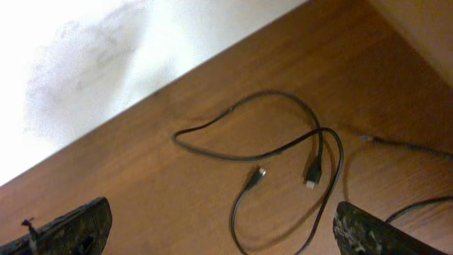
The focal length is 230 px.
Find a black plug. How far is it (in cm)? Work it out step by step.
Location: (315, 173)
Endpoints: (309, 187), (319, 157)
Size in the image = √((319 − 309)² + (187 − 157)²) = 32 px
Physical size ≈ 5.2 cm
Depth = focal length × physical size ÷ size in the image = 230 × 5.2 ÷ 32 = 37.4 cm
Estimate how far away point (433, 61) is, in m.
0.376
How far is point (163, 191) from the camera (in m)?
0.422
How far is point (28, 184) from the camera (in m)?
0.491
